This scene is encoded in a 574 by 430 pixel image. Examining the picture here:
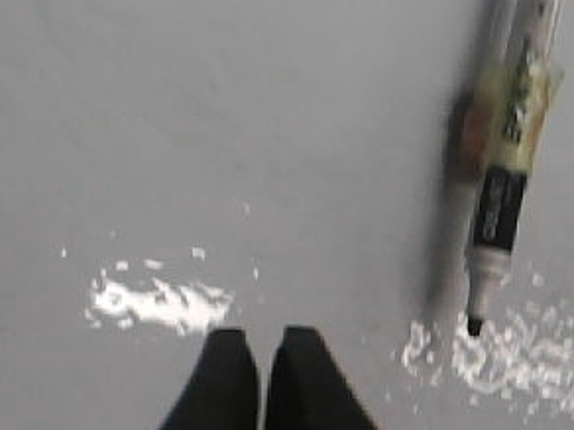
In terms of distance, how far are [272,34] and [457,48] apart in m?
0.070

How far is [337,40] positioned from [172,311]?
105 mm

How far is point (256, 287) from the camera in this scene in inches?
12.51

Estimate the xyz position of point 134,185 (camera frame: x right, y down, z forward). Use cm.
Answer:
(-4.7, -0.9, 30.0)

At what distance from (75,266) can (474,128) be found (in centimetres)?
14.2

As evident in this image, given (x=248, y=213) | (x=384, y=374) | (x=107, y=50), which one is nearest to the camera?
(x=107, y=50)

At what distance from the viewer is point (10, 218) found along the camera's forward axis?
287 millimetres

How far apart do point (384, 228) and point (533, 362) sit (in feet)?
0.249

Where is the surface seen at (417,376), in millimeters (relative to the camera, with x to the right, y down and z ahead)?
(45, 55, 340)

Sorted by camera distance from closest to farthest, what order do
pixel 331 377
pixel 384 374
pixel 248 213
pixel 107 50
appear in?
pixel 331 377
pixel 107 50
pixel 248 213
pixel 384 374

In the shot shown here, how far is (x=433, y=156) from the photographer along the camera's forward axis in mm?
340

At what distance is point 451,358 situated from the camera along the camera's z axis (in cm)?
34.5

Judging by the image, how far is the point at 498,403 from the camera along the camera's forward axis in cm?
35.1

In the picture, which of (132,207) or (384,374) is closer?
(132,207)

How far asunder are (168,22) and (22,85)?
50mm

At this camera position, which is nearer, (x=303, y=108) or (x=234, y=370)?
(x=234, y=370)

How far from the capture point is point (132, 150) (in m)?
0.299

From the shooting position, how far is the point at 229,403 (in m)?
0.095

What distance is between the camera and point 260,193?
0.317 meters

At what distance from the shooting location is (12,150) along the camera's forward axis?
0.938 ft

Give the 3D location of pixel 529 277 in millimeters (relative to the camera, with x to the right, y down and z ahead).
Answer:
(87, 22, 355)

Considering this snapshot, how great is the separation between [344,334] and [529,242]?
0.258 ft

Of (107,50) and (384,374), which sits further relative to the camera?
(384,374)
